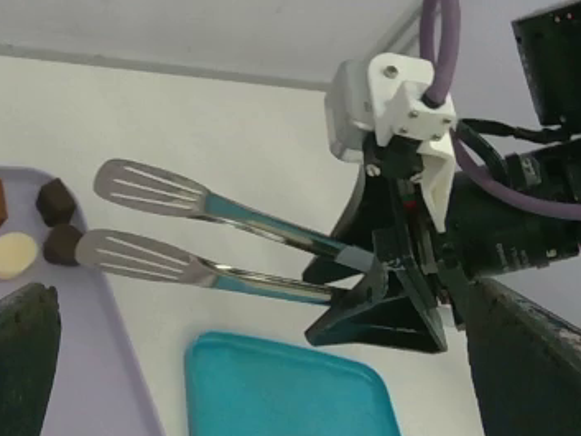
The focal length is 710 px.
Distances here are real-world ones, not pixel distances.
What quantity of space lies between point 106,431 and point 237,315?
160 millimetres

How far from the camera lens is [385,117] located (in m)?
0.285

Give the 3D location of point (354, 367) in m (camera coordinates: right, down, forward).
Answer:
(0.053, 0.124, 0.596)

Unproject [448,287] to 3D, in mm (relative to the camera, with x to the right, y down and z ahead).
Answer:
(77, 34, 352)

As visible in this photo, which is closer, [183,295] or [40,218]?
[40,218]

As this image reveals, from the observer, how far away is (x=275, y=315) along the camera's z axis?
1.931 ft

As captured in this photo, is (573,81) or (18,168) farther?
(18,168)

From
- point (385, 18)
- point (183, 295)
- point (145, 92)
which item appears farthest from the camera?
point (385, 18)

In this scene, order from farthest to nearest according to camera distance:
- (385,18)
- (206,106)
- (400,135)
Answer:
(385,18) → (206,106) → (400,135)

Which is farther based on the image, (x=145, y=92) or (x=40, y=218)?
(x=145, y=92)

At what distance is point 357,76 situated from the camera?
304 millimetres

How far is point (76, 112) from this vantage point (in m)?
0.597

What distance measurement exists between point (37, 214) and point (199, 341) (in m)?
0.147

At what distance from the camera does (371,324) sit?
392 mm

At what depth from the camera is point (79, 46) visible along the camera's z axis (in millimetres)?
665

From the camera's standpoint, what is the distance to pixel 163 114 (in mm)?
669

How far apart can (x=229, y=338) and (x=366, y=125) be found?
284 mm

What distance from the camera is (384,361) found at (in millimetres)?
636

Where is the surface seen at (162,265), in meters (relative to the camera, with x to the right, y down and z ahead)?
(-0.067, 0.025, 0.368)

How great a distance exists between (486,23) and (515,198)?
0.594m

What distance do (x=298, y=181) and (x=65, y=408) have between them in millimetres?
377

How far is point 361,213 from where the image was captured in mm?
388

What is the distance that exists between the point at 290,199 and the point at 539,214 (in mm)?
389
